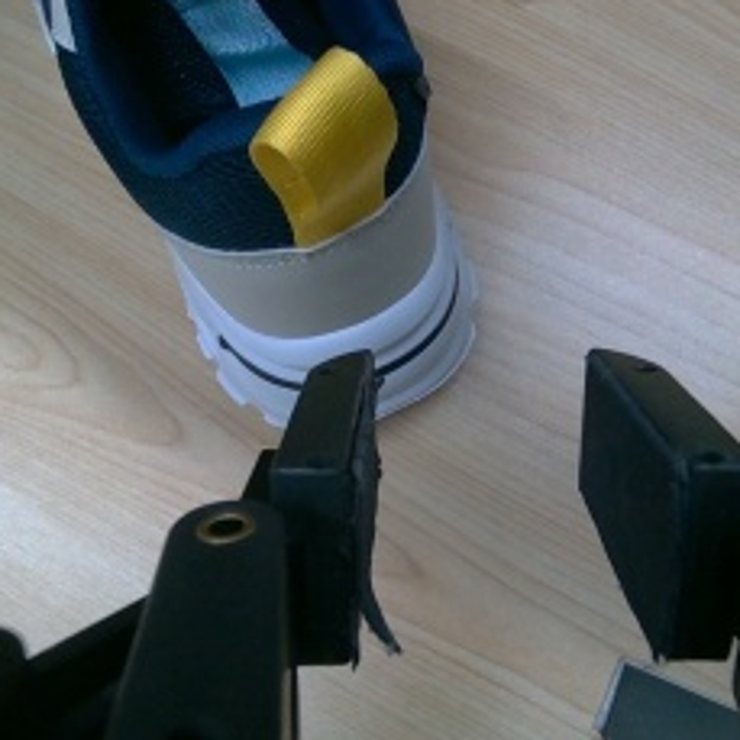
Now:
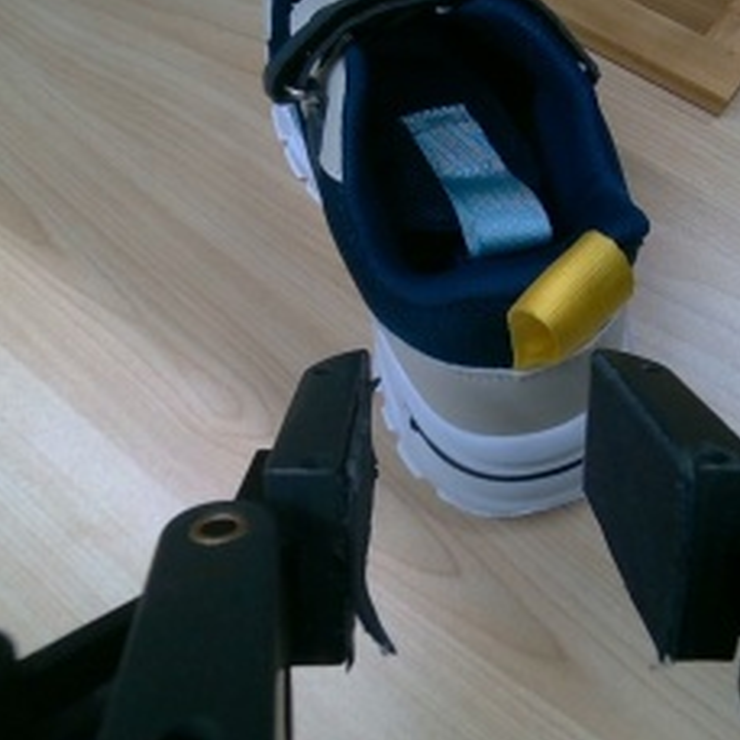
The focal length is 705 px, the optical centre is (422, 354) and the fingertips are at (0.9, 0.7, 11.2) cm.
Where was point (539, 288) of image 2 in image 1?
[277, 115]
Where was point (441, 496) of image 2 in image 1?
[268, 420]
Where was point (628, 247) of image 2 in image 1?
[392, 80]
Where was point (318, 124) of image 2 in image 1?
out of view
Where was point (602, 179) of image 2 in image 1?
[380, 29]
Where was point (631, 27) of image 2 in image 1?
out of view
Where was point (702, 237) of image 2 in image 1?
[524, 123]
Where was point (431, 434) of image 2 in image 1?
[242, 350]
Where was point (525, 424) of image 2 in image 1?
[335, 318]
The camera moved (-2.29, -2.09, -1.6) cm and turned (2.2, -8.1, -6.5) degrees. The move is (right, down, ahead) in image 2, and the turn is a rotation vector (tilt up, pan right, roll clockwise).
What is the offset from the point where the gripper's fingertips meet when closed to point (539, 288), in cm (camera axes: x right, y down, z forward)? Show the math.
Match in image 1: (277, 115)
Lens distortion: small
Corrected for the turn = (277, 115) rotated by (-2.2, 8.1, 6.5) degrees = (405, 139)
Shift in y = 139 - 288 = -149 px
Pixels from centre = 139 - 354 = -215 px
Depth = (focal length * move down - pixels from centre * move ahead) / shift = (705 * (-2.09) - (-215) * (-1.6)) / (-149) = (-1473.45 - 344) / (-149) = -1817.45 / (-149) = 12.2 cm
Right of the camera = (x - centre x) * depth / focal length = (539 - 422) * 12.2 / 705 = 2.0 cm
Down from the camera = (y - centre y) * depth / focal length = (288 - 354) * 12.2 / 705 = -1.1 cm
From the fingertips = (right, down, depth) - fingertips = (2.0, -1.1, 12.2) - (0.9, 0.7, 11.2) = (1.1, -1.8, 1.0) cm
Is that point where the fingertips would close? maybe
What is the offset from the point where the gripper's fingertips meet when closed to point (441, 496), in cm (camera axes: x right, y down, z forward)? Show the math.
Match in image 1: (268, 420)
Lens distortion: small
Corrected for the turn = (268, 420) rotated by (-2.2, 8.1, 6.5) degrees = (362, 434)
Shift in x = 362 - 441 = -79 px
Pixels from centre = 362 - 422 = -60 px
Depth = (focal length * move right - pixels from centre * move ahead) / shift = (705 * (-2.29) - (-60) * (-1.6)) / (-79) = (-1614.45 - 96) / (-79) = -1710.45 / (-79) = 21.7 cm
Right of the camera = (x - centre x) * depth / focal length = (441 - 422) * 21.7 / 705 = 0.6 cm
Down from the camera = (y - centre y) * depth / focal length = (496 - 354) * 21.7 / 705 = 4.4 cm
From the fingertips = (right, down, depth) - fingertips = (0.6, 4.4, 21.7) - (0.9, 0.7, 11.2) = (-0.3, 3.7, 10.5) cm
Is that point where the fingertips would close? no
